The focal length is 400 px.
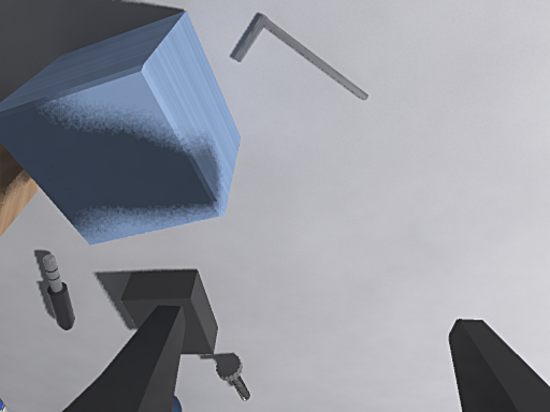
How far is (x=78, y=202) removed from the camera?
0.137 meters

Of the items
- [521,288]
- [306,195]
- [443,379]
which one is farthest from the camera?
[443,379]

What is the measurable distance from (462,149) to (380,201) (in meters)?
0.045

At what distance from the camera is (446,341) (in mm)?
281

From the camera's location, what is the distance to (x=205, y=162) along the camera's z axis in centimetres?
13.3

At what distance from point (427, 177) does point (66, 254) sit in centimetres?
20.9

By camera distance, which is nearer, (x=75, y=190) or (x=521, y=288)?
(x=75, y=190)

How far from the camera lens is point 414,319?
0.266 m

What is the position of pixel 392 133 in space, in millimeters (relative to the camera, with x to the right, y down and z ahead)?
(52, -32, 177)

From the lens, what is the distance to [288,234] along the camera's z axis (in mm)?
220

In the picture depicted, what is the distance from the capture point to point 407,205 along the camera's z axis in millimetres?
203

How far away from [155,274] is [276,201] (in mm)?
94

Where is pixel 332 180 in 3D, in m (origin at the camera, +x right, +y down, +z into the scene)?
(0.028, -0.012, 0.195)

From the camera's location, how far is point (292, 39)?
15.1 centimetres

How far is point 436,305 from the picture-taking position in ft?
0.837

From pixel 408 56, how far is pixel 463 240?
4.41 inches

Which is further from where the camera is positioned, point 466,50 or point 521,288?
point 521,288
